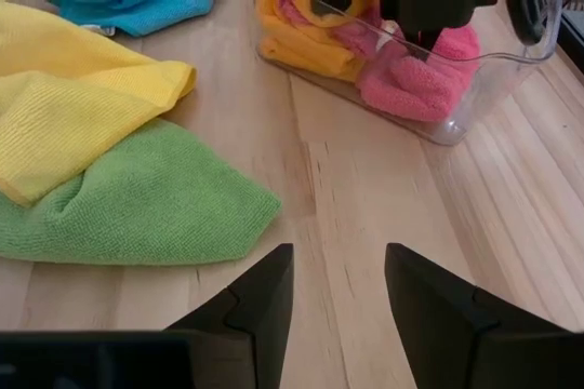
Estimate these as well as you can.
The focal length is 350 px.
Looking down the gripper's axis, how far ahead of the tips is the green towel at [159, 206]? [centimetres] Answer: Roughly 10.2 centimetres
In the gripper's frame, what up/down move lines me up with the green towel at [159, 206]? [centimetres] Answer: 2.5 centimetres down
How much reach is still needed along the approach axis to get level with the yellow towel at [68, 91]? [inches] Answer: Roughly 5.1 inches
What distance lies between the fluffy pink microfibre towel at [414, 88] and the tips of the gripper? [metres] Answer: Roughly 0.234 metres
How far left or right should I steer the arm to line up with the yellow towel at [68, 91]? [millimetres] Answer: 162 millimetres left
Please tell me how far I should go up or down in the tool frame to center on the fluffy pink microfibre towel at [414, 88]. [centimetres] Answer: 3.8 centimetres up
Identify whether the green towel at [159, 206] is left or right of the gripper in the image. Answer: Left
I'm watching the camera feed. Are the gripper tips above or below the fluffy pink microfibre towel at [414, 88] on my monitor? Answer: Below
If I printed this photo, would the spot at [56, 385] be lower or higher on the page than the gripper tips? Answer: Lower
